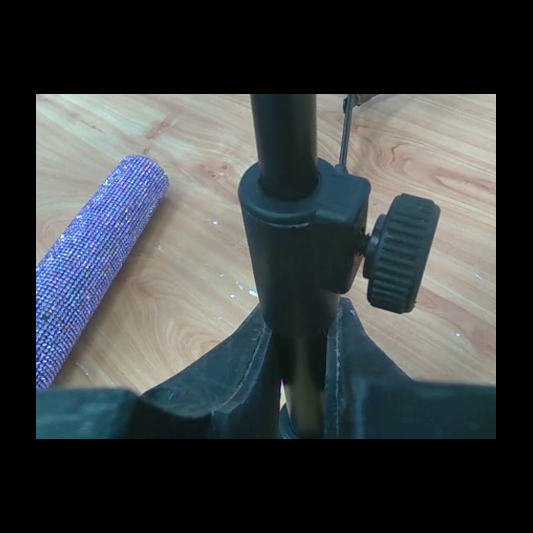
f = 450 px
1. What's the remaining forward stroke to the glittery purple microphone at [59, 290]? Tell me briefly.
The glittery purple microphone at [59, 290] is 55 millimetres ahead.
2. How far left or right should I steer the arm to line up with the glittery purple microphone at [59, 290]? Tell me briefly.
132 millimetres left, roughly.
